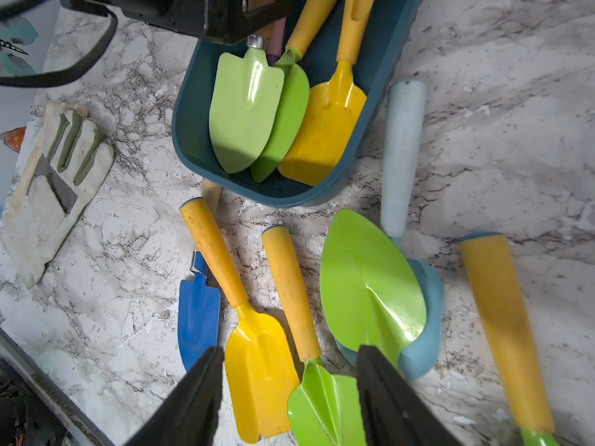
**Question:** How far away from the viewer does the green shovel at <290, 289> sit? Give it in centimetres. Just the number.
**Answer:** 19.9

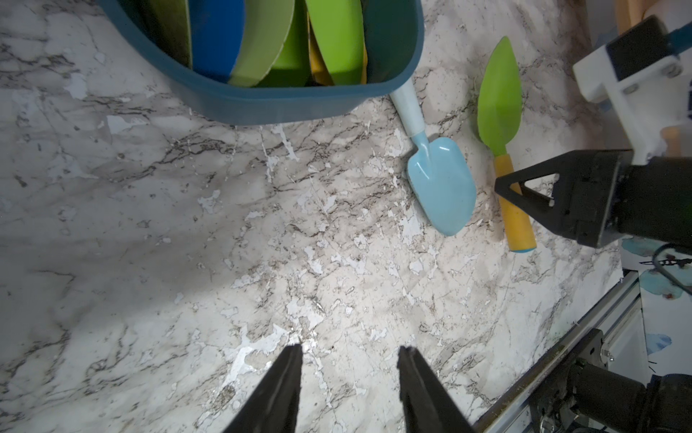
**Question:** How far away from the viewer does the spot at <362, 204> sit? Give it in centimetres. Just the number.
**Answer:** 21.0

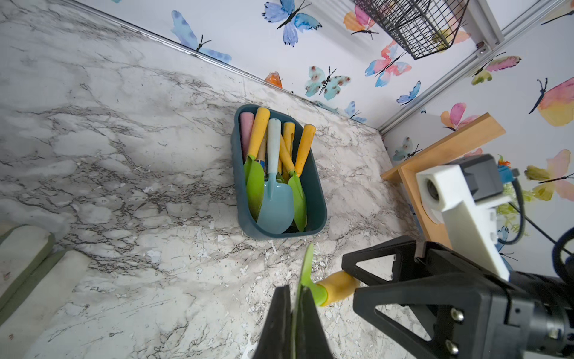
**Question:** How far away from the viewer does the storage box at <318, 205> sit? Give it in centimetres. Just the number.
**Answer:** 39.9

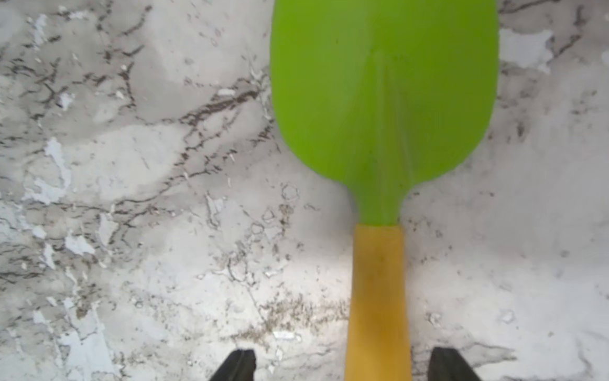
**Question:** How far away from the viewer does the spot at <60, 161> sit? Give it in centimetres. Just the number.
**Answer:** 14.8

